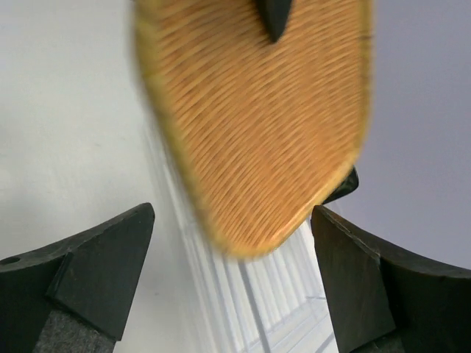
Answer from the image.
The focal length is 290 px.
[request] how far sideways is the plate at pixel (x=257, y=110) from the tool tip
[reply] Right: 1.5 centimeters
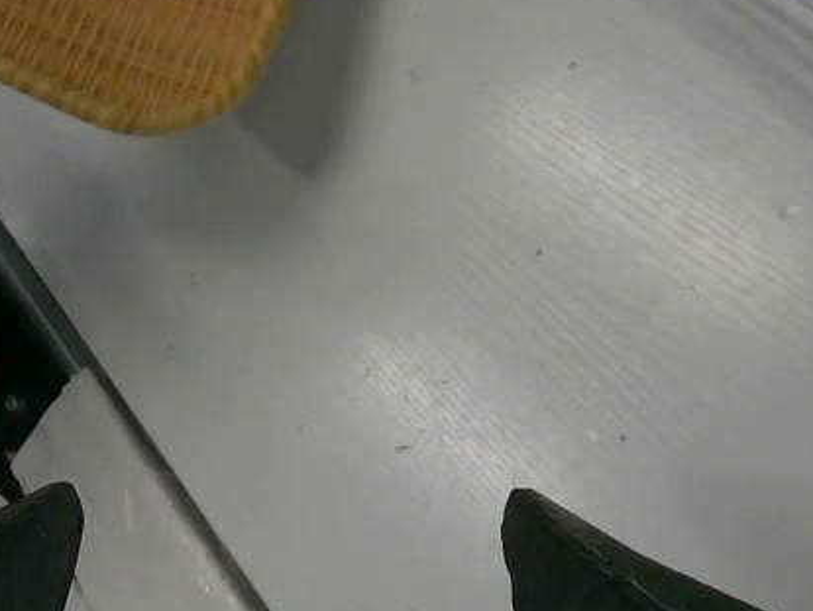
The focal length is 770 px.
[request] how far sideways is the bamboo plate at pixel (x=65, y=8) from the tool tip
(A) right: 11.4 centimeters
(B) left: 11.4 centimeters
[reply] B
